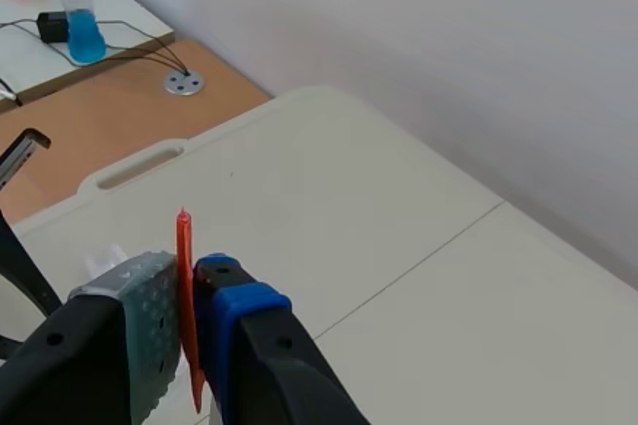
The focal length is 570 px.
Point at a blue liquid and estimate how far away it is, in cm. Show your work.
Location: (85, 41)
Edge pixels: (79, 11), (90, 62)
Size in the image = √((90 − 79)² + (62 − 11)²) = 52 px
Actual size ≈ 9.2 cm
Depth = focal length × actual size ÷ size in the image = 570 × 9.2 ÷ 52 = 100.8 cm
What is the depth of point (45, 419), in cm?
7.9
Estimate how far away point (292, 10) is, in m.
0.892
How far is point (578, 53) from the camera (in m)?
0.584
